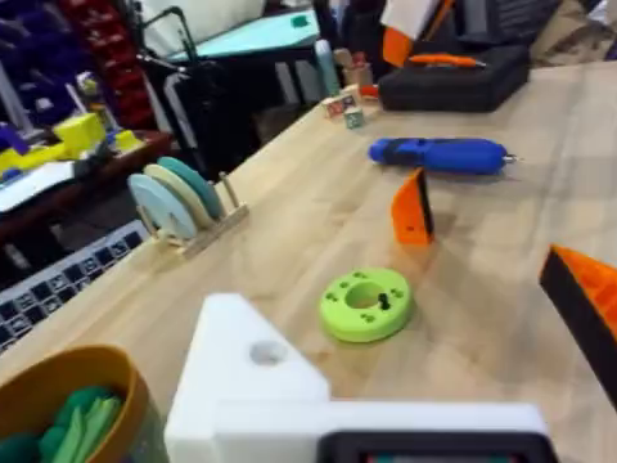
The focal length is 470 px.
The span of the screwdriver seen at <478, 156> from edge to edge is 43 millimetres.
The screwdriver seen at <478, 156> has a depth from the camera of 586 millimetres.
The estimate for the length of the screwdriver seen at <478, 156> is 213 millimetres.
